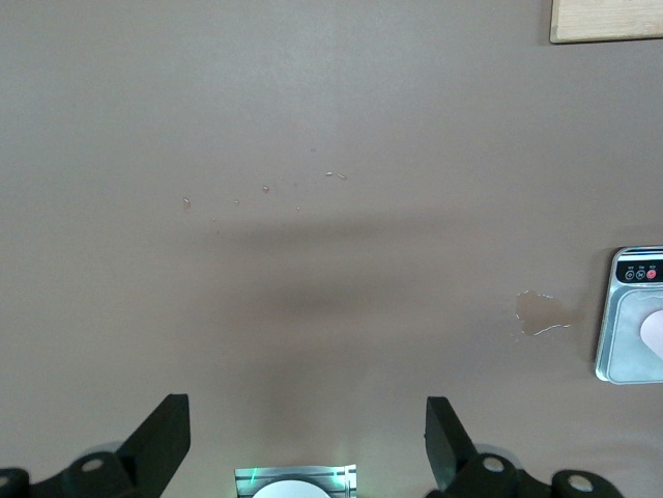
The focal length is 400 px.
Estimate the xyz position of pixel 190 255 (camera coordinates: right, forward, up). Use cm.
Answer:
(-19.3, 53.4, -0.3)

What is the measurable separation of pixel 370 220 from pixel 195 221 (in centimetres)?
22.8

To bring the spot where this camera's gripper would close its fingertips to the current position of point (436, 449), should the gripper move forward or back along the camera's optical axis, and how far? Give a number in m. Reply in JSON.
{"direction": "back", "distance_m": 0.032}

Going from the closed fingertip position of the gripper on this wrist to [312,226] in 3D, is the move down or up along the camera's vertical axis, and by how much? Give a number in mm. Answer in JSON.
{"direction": "up", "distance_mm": 97}

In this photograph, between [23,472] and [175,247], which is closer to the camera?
[23,472]

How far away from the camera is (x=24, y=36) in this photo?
0.453 metres

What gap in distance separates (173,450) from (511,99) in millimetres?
508

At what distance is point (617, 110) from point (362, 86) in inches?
12.51

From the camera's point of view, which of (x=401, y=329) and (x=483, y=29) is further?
(x=401, y=329)

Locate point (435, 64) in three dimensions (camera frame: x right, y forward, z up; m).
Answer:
(0.119, 0.471, 0.222)

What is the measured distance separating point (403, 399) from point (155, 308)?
1.263ft

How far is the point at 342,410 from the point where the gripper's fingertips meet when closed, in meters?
0.481

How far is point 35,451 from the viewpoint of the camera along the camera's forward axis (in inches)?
24.45

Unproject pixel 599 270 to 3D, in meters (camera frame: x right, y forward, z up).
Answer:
(0.367, 0.552, -0.023)

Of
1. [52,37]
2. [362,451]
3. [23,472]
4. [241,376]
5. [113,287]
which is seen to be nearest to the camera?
[23,472]

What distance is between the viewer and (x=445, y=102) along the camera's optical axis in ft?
1.585

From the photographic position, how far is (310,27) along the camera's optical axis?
1.496 ft

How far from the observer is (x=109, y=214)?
0.515m

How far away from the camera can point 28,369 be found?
579 mm

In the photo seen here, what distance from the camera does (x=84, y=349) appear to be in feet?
1.873

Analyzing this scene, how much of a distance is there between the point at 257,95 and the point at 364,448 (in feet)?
1.767

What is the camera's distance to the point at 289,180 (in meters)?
0.507

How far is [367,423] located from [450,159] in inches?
16.13

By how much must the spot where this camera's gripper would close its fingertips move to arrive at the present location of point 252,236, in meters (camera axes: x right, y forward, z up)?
(-0.098, 0.364, 0.085)

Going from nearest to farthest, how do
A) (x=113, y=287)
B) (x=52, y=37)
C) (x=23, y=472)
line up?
(x=23, y=472), (x=52, y=37), (x=113, y=287)

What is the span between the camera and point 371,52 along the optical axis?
0.465m

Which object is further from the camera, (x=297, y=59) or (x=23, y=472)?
(x=297, y=59)
